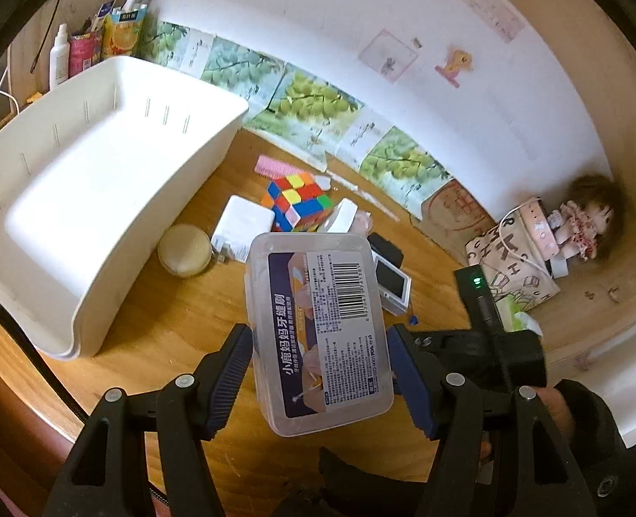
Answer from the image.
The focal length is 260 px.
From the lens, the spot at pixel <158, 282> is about 21.0 centimetres away.
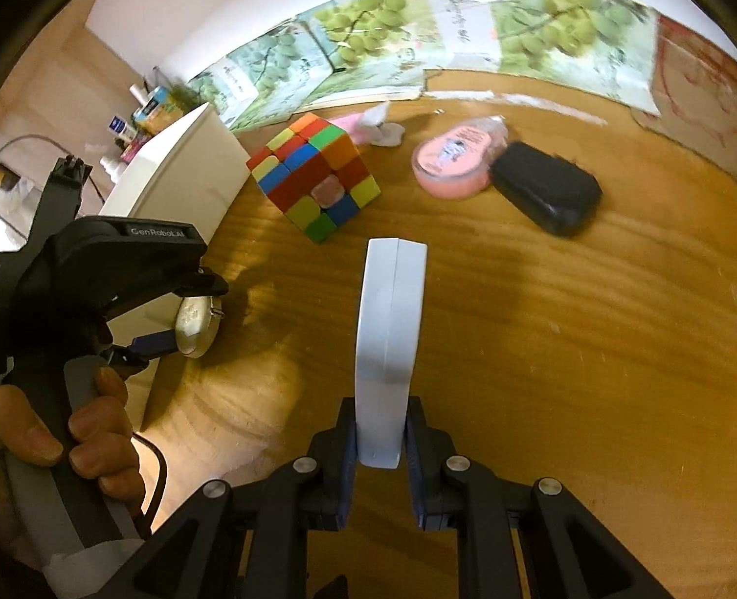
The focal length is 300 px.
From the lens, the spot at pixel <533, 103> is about 17.5 centimetres away.
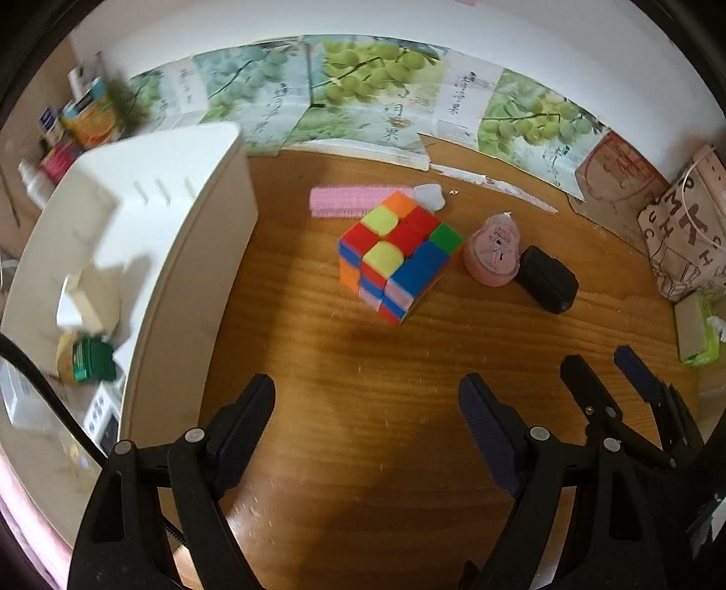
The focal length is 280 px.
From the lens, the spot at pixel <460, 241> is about 15.8 centimetres away.
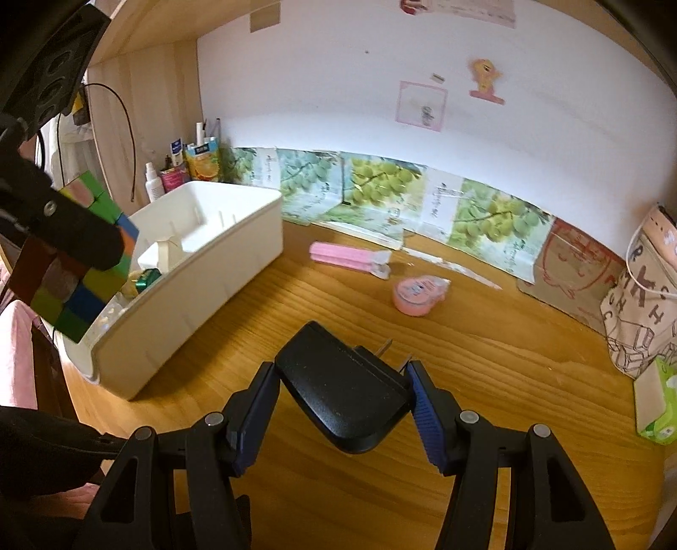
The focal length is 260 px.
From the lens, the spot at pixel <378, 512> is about 14.5 centimetres away.
